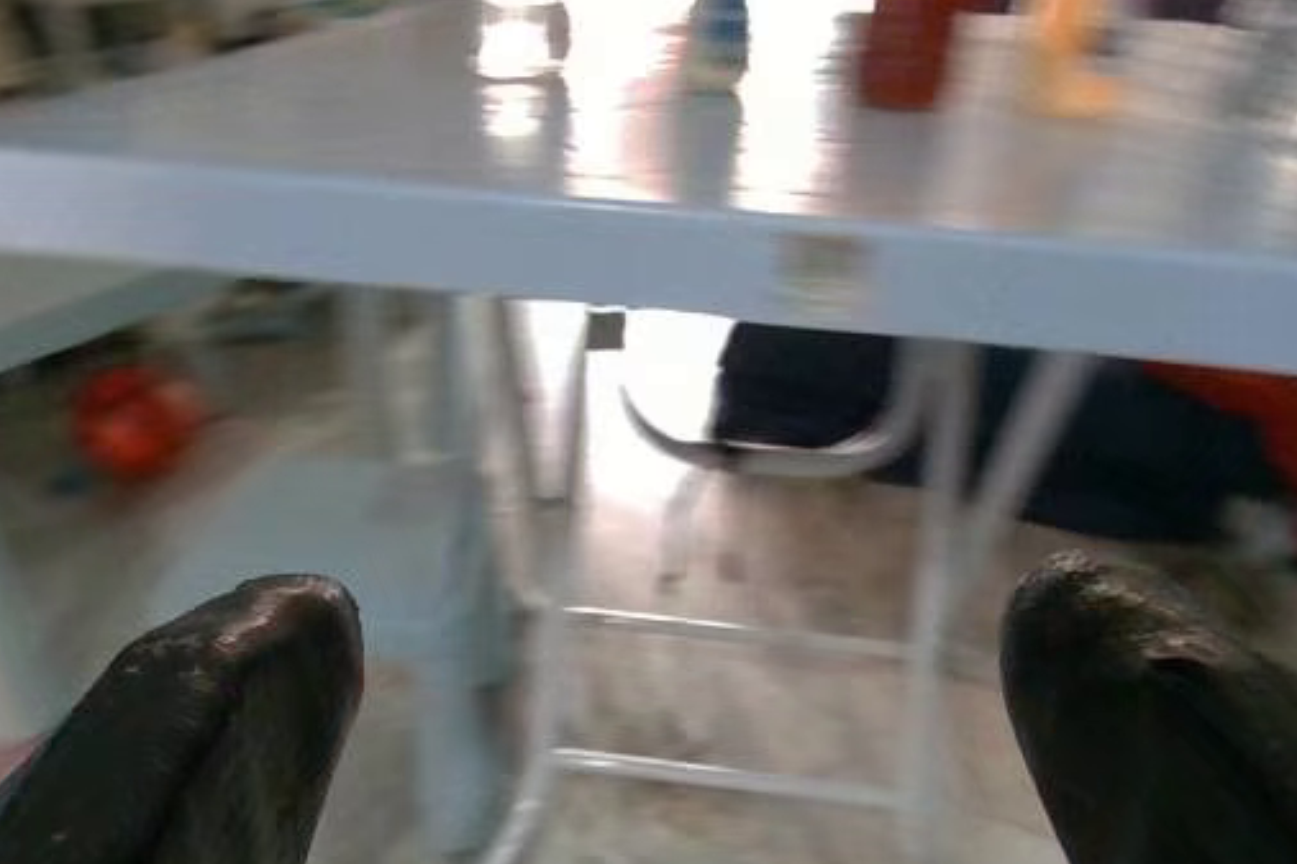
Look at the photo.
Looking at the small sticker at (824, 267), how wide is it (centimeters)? Around 3.4 centimeters across.
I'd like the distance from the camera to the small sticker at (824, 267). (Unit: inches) 16.0 inches.
